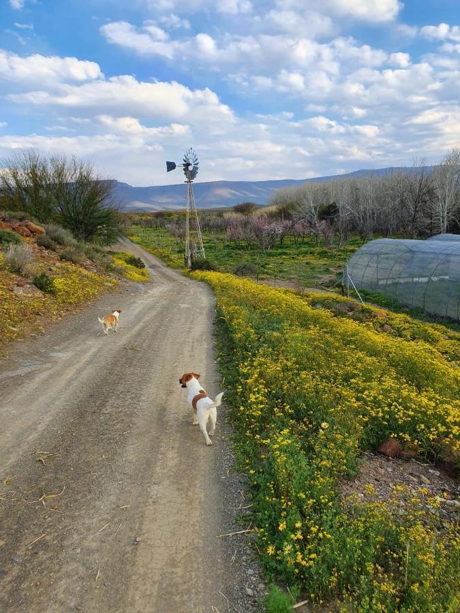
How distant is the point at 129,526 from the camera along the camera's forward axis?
12.6ft

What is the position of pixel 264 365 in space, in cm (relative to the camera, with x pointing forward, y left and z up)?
(764, -80, -136)

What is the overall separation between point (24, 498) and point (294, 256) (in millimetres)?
38968

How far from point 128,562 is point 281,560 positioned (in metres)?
1.58

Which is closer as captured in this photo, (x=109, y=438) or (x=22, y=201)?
(x=109, y=438)

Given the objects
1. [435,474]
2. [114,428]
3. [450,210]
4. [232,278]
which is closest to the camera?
[435,474]

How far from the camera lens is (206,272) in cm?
2852

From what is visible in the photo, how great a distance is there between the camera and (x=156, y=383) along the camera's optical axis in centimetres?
756

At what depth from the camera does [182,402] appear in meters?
6.71

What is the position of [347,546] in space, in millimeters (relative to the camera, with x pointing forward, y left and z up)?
(3287, -1170, -2384)

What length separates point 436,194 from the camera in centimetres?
4906

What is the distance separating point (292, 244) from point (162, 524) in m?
54.2

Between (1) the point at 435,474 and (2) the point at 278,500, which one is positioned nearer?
(2) the point at 278,500

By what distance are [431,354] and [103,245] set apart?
33.5 meters

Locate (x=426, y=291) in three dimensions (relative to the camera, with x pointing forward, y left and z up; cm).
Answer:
(1731, -1026, 80)

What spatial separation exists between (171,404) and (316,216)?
206 ft

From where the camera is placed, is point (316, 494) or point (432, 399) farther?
point (432, 399)

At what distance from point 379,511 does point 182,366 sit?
5674mm

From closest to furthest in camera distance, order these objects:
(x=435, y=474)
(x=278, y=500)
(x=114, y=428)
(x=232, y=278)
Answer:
(x=278, y=500) → (x=435, y=474) → (x=114, y=428) → (x=232, y=278)

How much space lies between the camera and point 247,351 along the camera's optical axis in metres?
8.95

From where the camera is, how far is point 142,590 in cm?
315

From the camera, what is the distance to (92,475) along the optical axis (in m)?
4.65

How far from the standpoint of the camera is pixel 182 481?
4.55m
